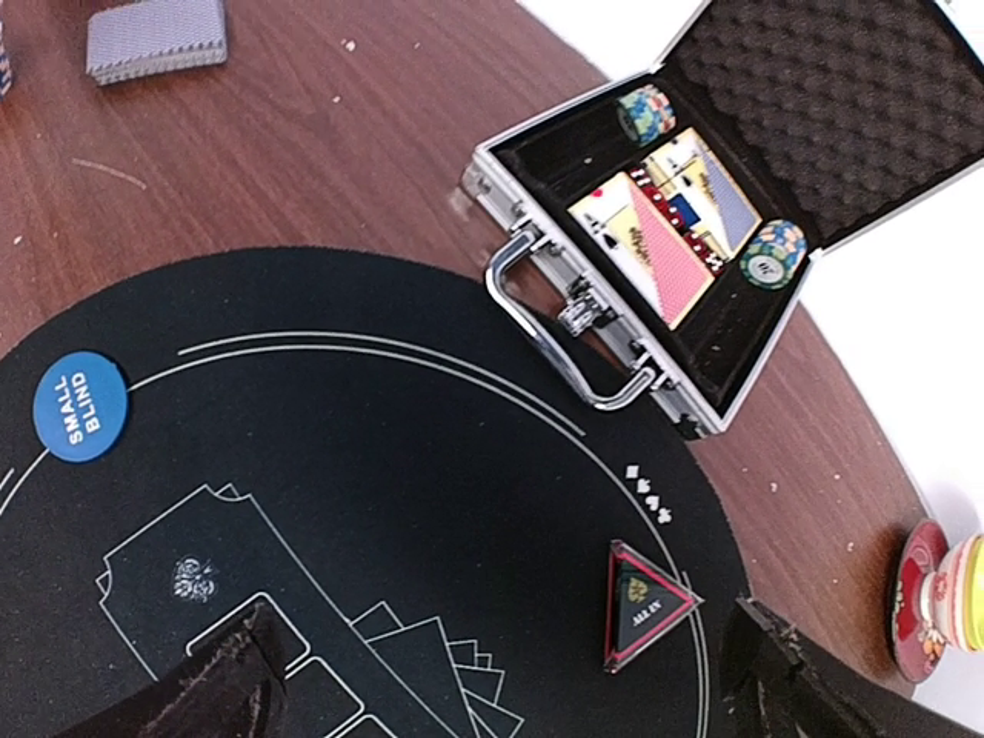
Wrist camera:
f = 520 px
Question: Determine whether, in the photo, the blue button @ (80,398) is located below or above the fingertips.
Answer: Above.

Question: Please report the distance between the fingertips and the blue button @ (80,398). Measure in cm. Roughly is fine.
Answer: 21 cm.

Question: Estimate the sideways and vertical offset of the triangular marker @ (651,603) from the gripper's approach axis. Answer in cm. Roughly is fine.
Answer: Right: 8 cm, down: 13 cm.

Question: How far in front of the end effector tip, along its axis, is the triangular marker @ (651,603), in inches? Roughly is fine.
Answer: 4 in.

